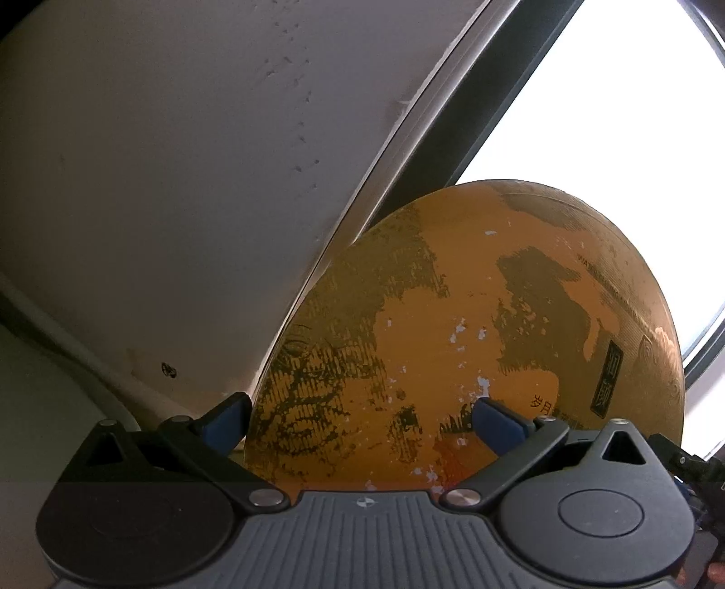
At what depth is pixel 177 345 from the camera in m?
0.21

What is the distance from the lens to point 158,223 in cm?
17.1

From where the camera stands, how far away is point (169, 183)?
0.16 metres

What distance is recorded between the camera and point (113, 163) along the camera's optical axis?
0.15m

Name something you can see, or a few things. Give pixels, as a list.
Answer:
- round orange tin (453, 345)

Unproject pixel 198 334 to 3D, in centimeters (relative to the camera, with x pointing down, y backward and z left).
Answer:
(1.0, -20.2, 11.1)

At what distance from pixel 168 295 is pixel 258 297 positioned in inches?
2.61

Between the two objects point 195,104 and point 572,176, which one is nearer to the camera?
point 195,104

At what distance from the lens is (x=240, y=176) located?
0.16 meters

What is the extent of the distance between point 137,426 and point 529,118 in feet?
1.25

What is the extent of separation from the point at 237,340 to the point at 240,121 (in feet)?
0.43

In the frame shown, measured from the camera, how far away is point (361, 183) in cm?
16.0

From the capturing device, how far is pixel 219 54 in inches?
4.81

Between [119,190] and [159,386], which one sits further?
[159,386]

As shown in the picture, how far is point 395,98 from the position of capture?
0.14 metres

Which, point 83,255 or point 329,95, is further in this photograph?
point 83,255

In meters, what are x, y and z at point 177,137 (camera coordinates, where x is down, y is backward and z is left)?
(-0.101, -0.146, 0.106)

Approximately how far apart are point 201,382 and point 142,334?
0.06 m
